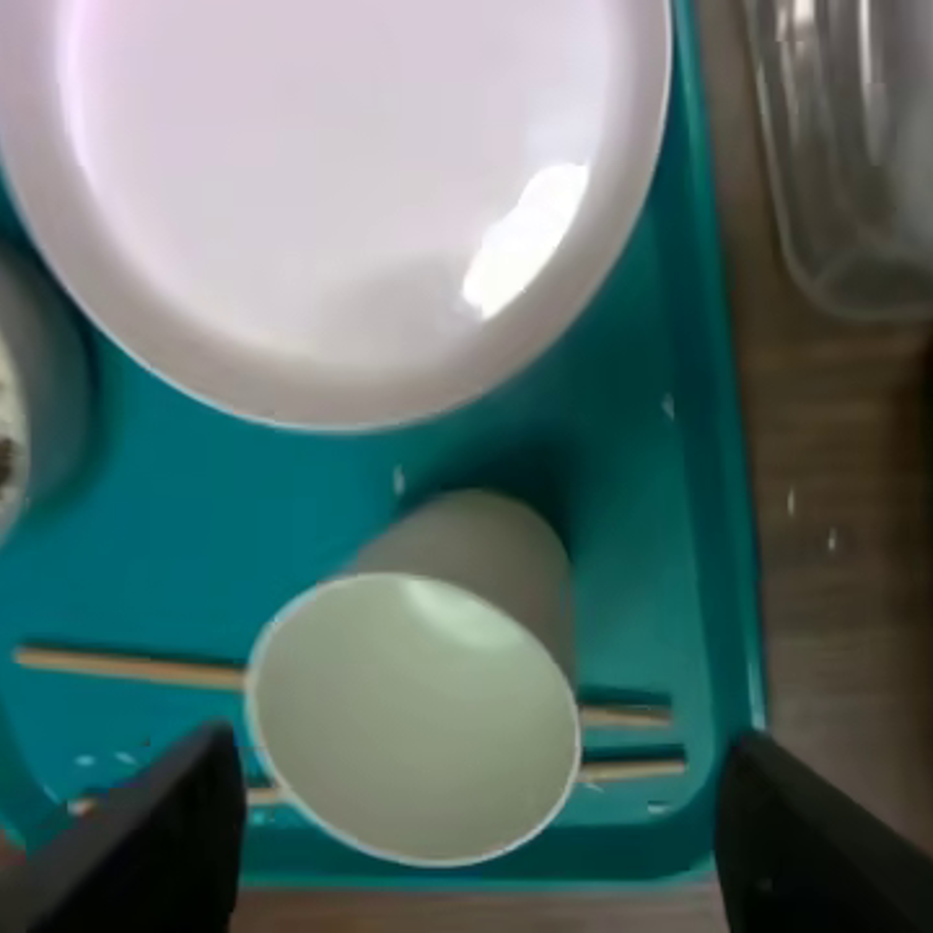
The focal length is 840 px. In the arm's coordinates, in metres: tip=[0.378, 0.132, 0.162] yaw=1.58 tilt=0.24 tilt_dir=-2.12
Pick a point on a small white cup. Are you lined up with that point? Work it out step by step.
Small white cup: at (418, 706)
Going straight down, the gripper lands at: (589, 422)
Gap right in the image ≈ -0.038 m
Gap up in the image ≈ -0.066 m
Image right, in the arm's axes = (cos(yaw), sin(yaw)) = (cos(1.58), sin(1.58)) = (-0.009, 1.000)
Image up, in the arm's axes = (-sin(yaw), cos(yaw)) = (-1.000, -0.009)
Move = gap right × image right + gap up × image up = -0.038 × (-0.009, 1.000) + (-0.066) × (-1.000, -0.009) = (0.066, -0.037) m
New position = tip + move = (0.378, 0.132) + (0.066, -0.037) = (0.444, 0.095) m
Length of the move = √(0.066² + (-0.037)²) = 0.076 m
Lined up (within 0.02 m)? 0.076 ≥ 0.02, so no
